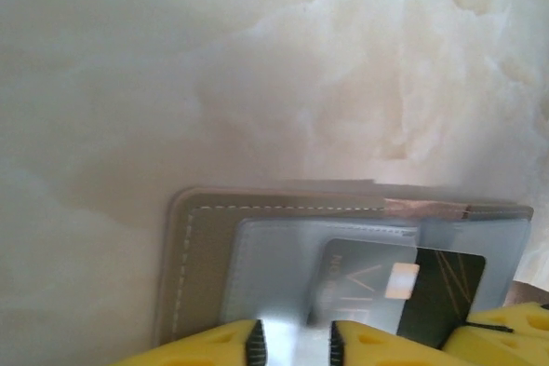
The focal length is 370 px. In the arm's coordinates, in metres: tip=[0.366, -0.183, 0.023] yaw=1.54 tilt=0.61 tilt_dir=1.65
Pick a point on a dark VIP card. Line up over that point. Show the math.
Dark VIP card: at (412, 292)
Going straight down, the gripper lands at: (289, 331)
Offset right in the picture ≈ 0.037 m
Offset up in the picture ≈ 0.003 m
Picture right, in the arm's axes = (cos(yaw), sin(yaw)) = (cos(1.54), sin(1.54)) = (0.031, 1.000)
Picture up, in the arm's axes = (-sin(yaw), cos(yaw)) = (-1.000, 0.031)
Move = offset right × picture right + offset up × picture up = 0.037 × (0.031, 1.000) + 0.003 × (-1.000, 0.031) = (-0.002, 0.037) m
Target = tip + move = (0.366, -0.183) + (-0.002, 0.037) = (0.364, -0.146) m
Distance to move = √((-0.002)² + 0.037²) = 0.037 m
Lined up to begin with (within 0.02 m)? 0.037 ≥ 0.02, so no
